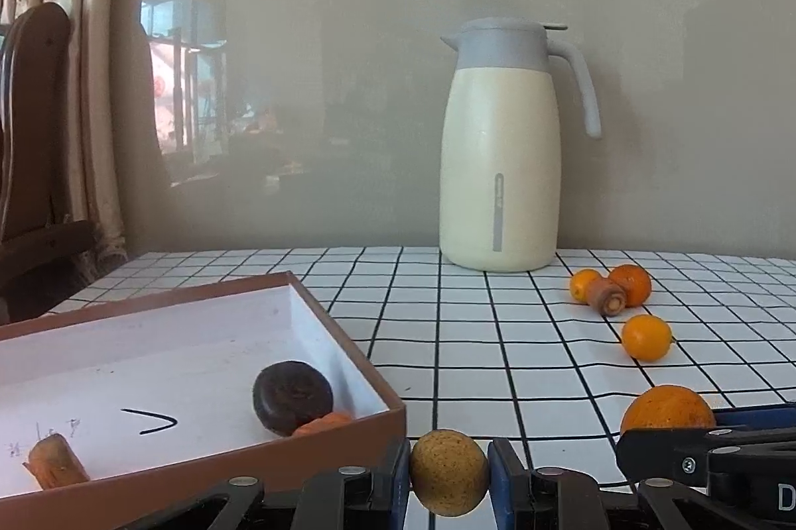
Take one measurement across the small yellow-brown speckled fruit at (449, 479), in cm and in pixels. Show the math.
Actual size ≈ 2.5 cm
Opposite edges: (449, 430), (449, 517)
Size in pixels = 517 − 430 = 87 px
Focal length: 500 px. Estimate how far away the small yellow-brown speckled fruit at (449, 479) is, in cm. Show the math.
Distance = focal length × actual size ÷ size in pixels = 500 × 2.5 ÷ 87 = 14.4 cm
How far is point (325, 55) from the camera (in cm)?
55.7
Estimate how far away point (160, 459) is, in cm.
22.3
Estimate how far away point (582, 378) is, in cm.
31.8
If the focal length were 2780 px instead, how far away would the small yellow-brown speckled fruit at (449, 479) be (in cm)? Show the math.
Distance = focal length × actual size ÷ size in pixels = 2780 × 2.5 ÷ 87 = 79.9 cm
